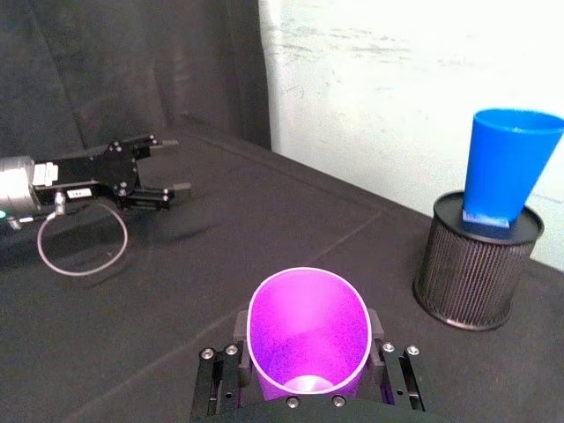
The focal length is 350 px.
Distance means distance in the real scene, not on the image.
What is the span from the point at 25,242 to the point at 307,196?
0.391 meters

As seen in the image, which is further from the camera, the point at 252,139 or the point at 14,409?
the point at 252,139

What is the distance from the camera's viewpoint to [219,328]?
324mm

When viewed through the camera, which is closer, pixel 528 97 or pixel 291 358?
pixel 291 358

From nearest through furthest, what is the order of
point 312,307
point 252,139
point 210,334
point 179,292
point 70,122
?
1. point 312,307
2. point 210,334
3. point 179,292
4. point 70,122
5. point 252,139

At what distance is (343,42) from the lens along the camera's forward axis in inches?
31.52

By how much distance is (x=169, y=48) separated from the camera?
783mm

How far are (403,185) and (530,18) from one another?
0.385m

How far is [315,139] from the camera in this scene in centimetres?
100.1

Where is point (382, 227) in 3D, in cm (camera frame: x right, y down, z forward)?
(13.1, 2.1, 45.3)

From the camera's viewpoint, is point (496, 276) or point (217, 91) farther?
point (217, 91)

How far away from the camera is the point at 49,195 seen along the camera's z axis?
1.133 ft

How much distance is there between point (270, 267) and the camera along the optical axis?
395 mm

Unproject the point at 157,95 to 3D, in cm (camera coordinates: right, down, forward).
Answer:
(-29.0, -27.3, 80.8)

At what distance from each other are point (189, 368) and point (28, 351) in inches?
5.99

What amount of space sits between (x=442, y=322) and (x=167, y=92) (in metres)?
0.760

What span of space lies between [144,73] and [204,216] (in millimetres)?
462

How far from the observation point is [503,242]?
260mm

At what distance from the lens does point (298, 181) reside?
576 millimetres

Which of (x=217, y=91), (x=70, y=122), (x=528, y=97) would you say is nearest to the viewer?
(x=528, y=97)

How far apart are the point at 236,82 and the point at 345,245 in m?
0.668

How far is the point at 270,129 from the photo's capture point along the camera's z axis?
1109mm

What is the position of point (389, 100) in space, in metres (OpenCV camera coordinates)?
(0.238, -0.246, 0.757)
